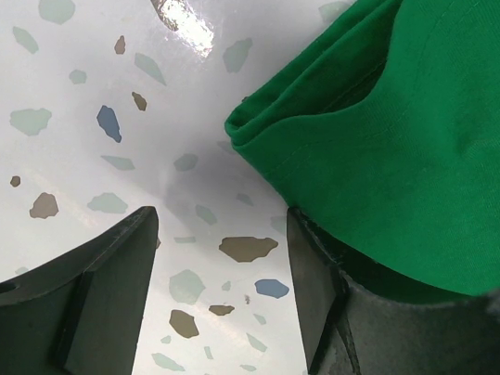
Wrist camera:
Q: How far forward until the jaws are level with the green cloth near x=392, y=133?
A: ~10 mm
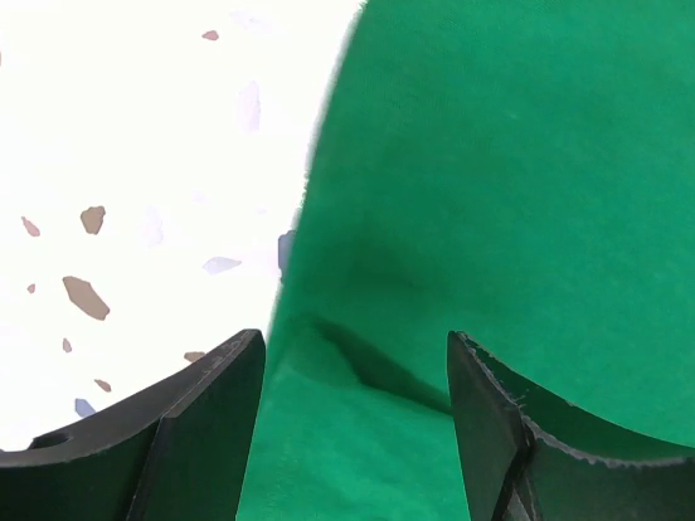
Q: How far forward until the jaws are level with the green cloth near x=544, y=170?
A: ~42 mm
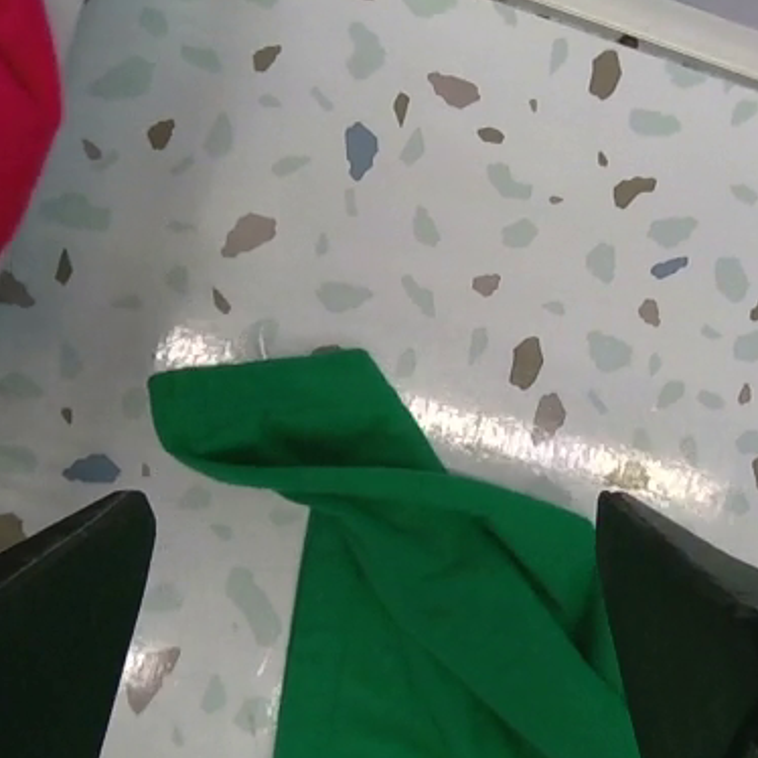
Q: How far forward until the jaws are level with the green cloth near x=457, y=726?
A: ~15 mm
